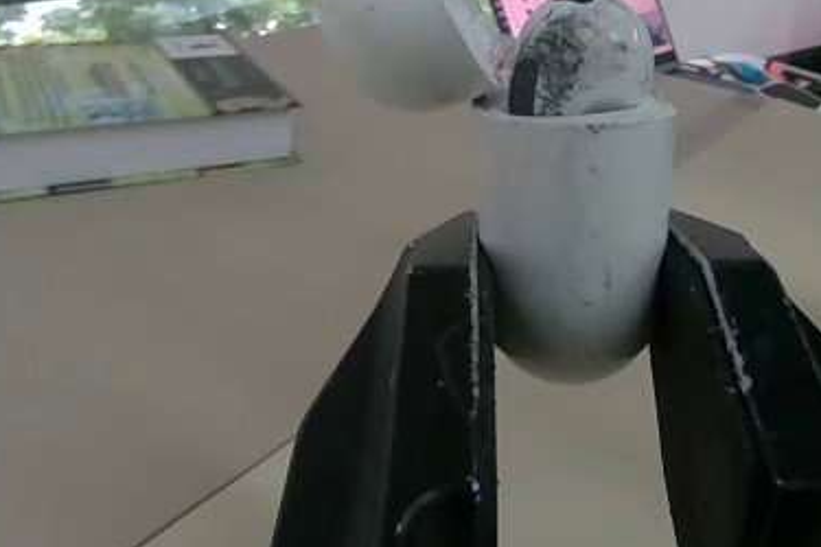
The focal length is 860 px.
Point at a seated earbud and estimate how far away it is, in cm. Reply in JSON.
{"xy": [561, 53], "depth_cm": 8.0}
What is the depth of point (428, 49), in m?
0.084
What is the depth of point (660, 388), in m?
0.082
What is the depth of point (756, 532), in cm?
6.1
